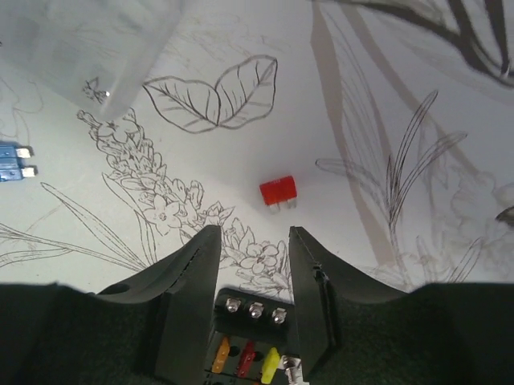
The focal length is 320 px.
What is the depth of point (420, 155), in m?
0.175
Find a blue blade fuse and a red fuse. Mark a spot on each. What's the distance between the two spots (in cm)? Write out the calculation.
Blue blade fuse: at (13, 170), depth ≈ 15.9 cm
Red fuse: at (277, 192), depth ≈ 17.3 cm
Difference in the image plane ≈ 13.6 cm
Depth difference = 17.3 - 15.9 = 1.4 cm
Total distance = sqrt(difference in the image plane^2 + depth difference^2) = sqrt(13.6^2 + 1.4^2) = 13.7 cm
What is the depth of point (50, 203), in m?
0.169
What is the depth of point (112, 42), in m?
0.145
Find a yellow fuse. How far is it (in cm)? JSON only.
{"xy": [271, 361], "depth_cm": 18.2}
